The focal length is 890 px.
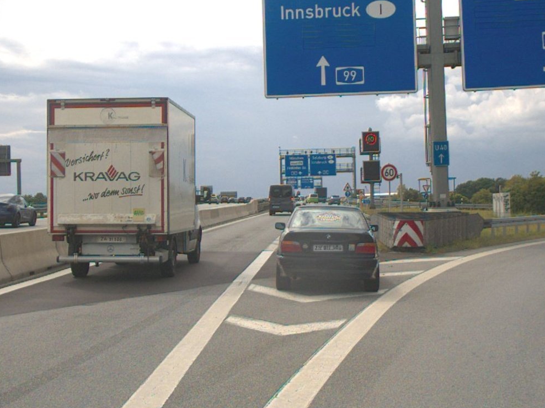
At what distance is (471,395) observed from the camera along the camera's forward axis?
6989mm

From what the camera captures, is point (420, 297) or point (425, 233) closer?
point (420, 297)

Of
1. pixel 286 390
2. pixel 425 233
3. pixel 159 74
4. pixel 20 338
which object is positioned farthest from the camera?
pixel 425 233

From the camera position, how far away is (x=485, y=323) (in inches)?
429

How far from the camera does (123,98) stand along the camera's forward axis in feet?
48.3

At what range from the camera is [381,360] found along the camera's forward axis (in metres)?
8.41

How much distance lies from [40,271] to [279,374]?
35.7 feet

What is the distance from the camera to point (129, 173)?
14.9 m

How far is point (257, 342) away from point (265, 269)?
29.9 feet

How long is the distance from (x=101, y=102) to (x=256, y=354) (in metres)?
7.40

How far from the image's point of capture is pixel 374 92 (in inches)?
1335

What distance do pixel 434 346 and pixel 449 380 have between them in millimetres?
1616

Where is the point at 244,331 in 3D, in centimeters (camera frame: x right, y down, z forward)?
(-32, 137, 1009)

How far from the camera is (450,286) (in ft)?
50.3

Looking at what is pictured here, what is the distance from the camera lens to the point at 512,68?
111 ft

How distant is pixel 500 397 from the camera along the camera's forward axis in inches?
271

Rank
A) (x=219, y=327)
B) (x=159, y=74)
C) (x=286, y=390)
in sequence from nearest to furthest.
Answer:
(x=286, y=390)
(x=219, y=327)
(x=159, y=74)

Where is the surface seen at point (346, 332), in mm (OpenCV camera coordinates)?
(825, 1380, 10102)

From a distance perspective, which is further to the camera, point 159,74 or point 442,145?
point 442,145

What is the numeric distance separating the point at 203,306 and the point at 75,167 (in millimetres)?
3906

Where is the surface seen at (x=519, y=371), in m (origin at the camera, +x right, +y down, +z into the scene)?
(2.16, 1.41, 7.99)

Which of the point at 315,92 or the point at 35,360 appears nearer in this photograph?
the point at 35,360

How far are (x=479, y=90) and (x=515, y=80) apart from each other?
1333mm
